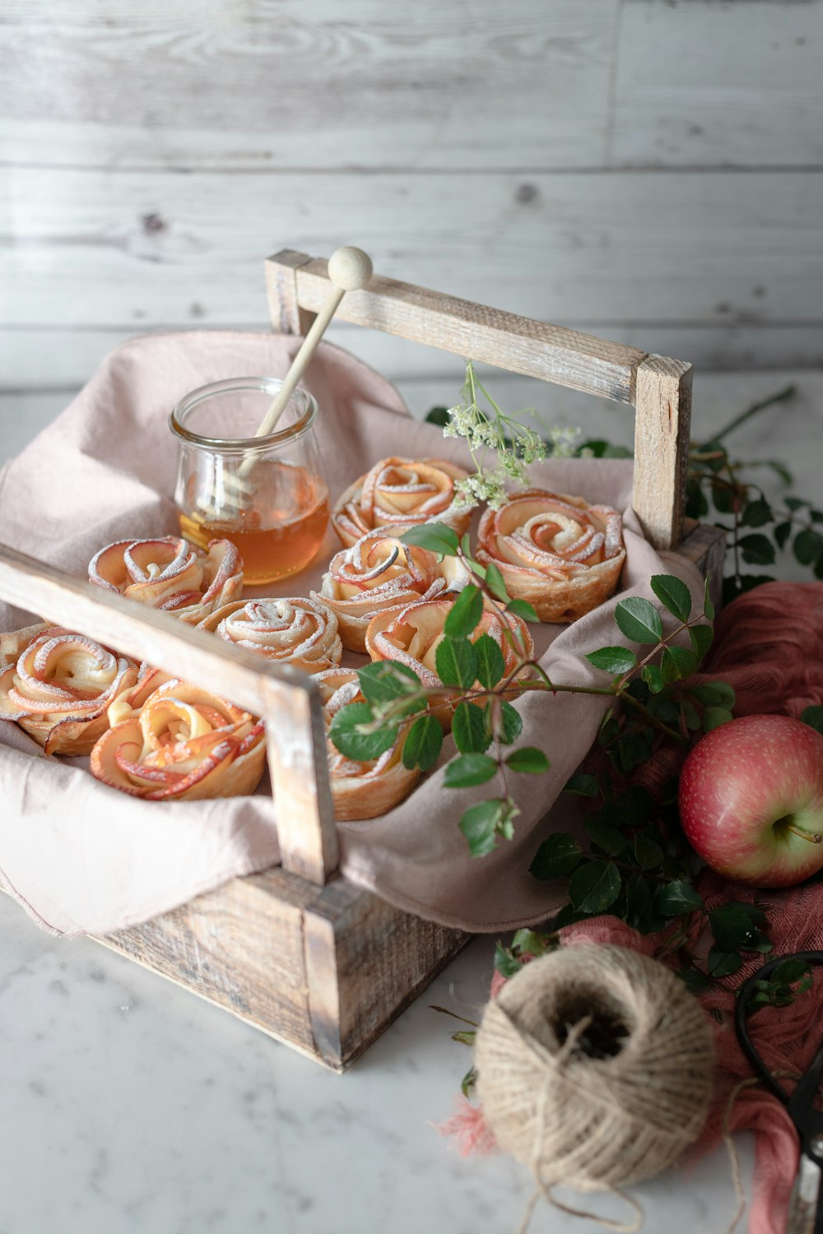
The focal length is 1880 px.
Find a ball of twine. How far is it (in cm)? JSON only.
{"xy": [593, 1068], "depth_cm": 62.2}
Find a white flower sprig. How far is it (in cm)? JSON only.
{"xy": [499, 441], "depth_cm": 81.7}
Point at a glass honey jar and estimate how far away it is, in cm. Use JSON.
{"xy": [251, 476], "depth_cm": 84.2}
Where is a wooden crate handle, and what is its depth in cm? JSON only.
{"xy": [521, 357], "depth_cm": 83.8}
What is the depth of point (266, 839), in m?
0.681
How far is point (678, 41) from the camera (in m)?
1.081
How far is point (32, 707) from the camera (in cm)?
74.4
